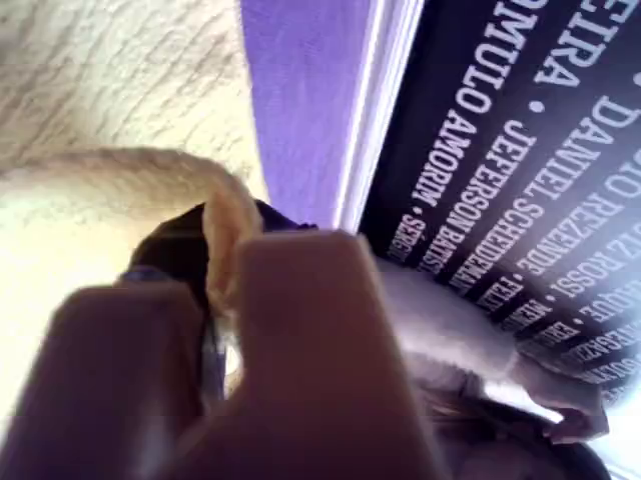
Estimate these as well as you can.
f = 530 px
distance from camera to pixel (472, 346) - 65.7 cm
